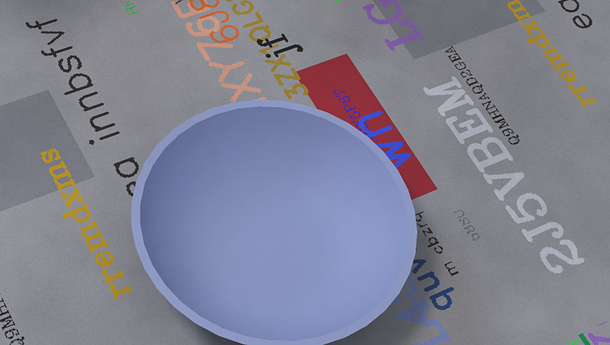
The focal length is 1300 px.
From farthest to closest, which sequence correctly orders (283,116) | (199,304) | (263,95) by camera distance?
(263,95) > (283,116) > (199,304)

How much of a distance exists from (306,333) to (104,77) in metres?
0.133

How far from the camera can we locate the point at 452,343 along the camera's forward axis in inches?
18.00

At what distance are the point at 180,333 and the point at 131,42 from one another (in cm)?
12.6

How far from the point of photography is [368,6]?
535 millimetres

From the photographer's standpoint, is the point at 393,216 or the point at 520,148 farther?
the point at 520,148

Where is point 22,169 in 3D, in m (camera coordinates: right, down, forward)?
(-0.102, -0.001, 0.468)

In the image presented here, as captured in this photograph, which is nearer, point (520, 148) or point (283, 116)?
point (283, 116)

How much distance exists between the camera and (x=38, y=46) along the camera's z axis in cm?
49.9

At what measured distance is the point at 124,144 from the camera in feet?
1.578

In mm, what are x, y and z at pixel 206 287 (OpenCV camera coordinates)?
(-34, 40, 449)

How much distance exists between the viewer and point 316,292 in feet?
1.494

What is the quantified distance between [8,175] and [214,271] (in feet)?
0.272

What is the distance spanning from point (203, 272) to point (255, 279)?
1.8 centimetres

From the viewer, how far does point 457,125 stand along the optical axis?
509 millimetres

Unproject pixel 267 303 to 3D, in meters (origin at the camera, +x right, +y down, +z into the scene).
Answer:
(-0.013, 0.045, 0.450)

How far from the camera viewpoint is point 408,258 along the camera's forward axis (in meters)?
0.443

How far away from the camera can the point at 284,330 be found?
43.9cm

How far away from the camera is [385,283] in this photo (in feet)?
1.454

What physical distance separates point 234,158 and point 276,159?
16 mm

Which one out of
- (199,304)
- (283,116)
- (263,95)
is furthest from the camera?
(263,95)
